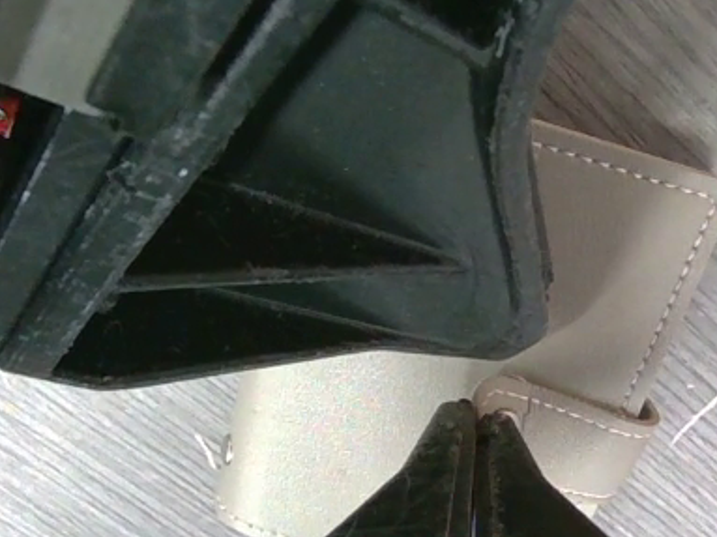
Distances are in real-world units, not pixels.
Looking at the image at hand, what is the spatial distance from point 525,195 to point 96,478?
158 millimetres

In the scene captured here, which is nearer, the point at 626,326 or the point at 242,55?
the point at 242,55

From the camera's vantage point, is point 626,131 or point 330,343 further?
point 626,131

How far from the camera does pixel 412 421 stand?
0.524ft

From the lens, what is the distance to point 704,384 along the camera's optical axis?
0.160m

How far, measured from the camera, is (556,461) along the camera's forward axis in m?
0.153

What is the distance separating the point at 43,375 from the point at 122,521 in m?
0.133

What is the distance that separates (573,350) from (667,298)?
0.065 feet

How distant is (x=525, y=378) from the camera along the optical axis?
0.150m

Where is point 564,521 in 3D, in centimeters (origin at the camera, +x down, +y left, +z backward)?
(2.8, -2.3, -8.7)

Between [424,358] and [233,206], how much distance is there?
0.071 m

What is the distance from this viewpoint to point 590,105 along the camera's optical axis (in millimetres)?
143

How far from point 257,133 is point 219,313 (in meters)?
0.033

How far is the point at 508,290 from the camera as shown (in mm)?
116

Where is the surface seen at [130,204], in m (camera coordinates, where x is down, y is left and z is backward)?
(-0.005, 0.018, -0.068)

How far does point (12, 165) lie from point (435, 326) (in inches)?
2.72

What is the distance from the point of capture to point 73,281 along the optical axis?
0.077m

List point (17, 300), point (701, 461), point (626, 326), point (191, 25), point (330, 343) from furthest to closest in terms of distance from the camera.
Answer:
point (701, 461) → point (626, 326) → point (330, 343) → point (17, 300) → point (191, 25)

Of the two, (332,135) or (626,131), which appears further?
(626,131)

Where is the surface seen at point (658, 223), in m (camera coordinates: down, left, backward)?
(-0.008, -0.051, -0.133)

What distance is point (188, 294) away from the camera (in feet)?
0.355

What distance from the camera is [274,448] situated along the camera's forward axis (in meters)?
0.171

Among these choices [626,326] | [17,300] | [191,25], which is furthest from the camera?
[626,326]
